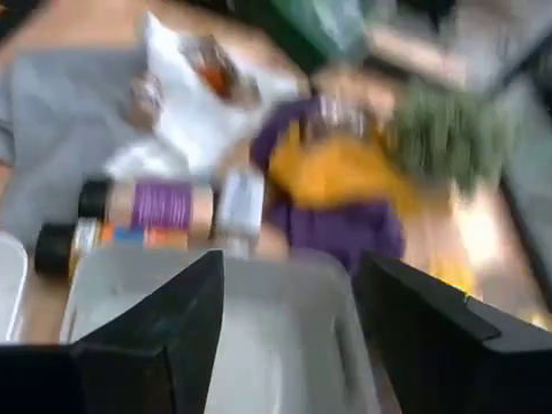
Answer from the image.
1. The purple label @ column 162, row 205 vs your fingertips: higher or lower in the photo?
In the photo, the purple label @ column 162, row 205 appears higher than the fingertips.
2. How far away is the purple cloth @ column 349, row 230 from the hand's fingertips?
About 305 mm straight-line.
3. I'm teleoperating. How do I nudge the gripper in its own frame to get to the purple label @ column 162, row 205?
Go 85 mm left, 56 mm down and 205 mm forward.
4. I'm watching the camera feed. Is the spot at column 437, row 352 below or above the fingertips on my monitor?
In the photo, the spot at column 437, row 352 is below the fingertips.
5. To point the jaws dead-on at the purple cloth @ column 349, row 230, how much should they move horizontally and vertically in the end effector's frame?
Aligning the claw with the purple cloth @ column 349, row 230 in the gripper frame takes 96 mm right and 109 mm down.
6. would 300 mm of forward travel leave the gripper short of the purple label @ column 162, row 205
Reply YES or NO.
NO.
